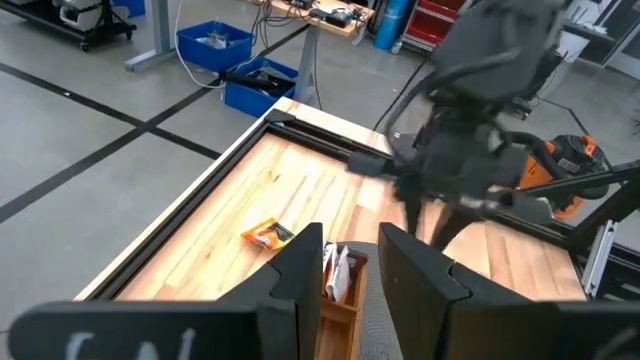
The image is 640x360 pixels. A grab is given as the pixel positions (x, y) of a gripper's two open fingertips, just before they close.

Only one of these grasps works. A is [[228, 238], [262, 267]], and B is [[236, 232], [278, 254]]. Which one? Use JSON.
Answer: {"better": "B", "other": "misses"}

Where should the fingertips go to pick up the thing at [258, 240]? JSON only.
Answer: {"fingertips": [[245, 226], [278, 254]]}

